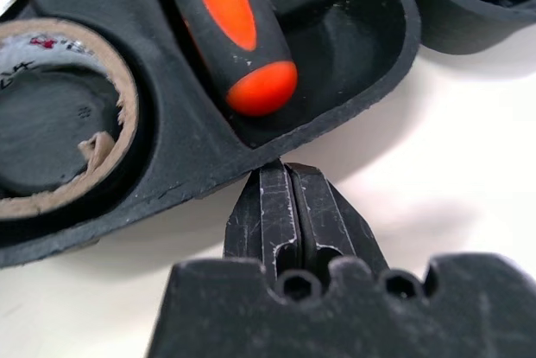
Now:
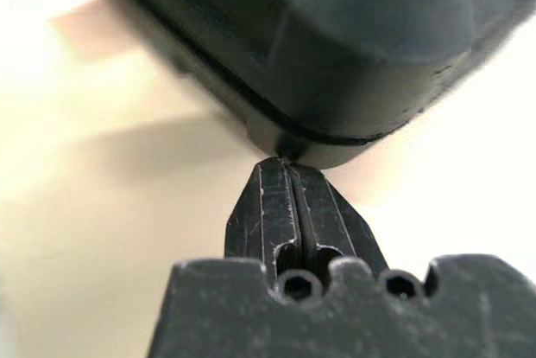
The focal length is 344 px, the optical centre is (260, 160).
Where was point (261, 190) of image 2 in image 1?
on the gripper
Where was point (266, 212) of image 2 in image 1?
on the gripper
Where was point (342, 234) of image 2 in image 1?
on the gripper
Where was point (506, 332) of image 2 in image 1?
on the gripper
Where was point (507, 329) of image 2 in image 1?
on the gripper
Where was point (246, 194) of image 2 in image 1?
on the gripper
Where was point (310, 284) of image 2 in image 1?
on the gripper
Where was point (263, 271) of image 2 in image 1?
on the gripper
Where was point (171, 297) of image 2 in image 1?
on the gripper
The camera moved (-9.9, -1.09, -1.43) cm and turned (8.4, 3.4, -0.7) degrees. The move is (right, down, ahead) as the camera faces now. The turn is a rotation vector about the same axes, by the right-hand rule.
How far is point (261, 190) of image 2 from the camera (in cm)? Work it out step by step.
In image 1: it moves with the camera, so can't triangulate
Depth by eye ≈ 7.6 cm
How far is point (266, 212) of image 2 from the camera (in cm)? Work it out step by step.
In image 1: it moves with the camera, so can't triangulate
Depth by eye ≈ 6.9 cm
